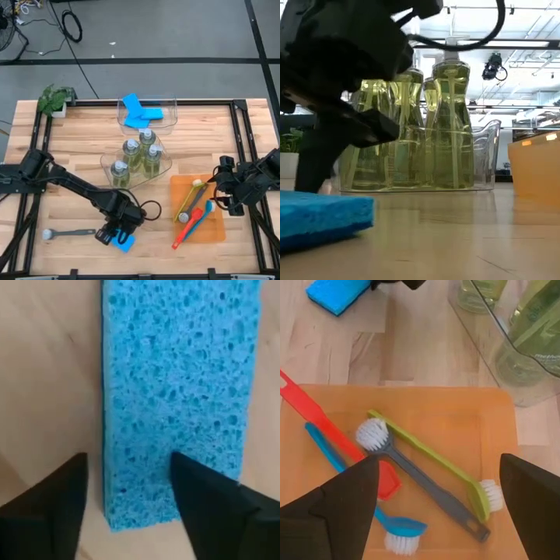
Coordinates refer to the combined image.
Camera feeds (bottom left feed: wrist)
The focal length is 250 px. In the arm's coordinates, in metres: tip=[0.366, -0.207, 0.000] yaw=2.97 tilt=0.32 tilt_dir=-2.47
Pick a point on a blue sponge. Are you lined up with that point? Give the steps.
Blue sponge: pixel (180, 373)
Going straight down, the gripper lands at: (131, 466)
Gap right in the image ~ 0.017 m
Gap up in the image ~ 0.038 m
Image right, in the arm's axes = (cos(yaw), sin(yaw)) = (cos(2.97), sin(2.97)) = (-0.985, 0.171)
Image up, in the arm's axes = (-sin(yaw), cos(yaw)) = (-0.171, -0.985)
Move = gap right * image right + gap up * image up = 0.017 * (-0.985, 0.171) + 0.038 * (-0.171, -0.985) = (-0.023, -0.035) m
Goal = tip + move = (0.366, -0.207) + (-0.023, -0.035) = (0.343, -0.242) m
Length of the move = sqrt((-0.023)**2 + (-0.035)**2) = 0.042 m
Lined up (within 0.02 m)? 0.042 >= 0.02, so no
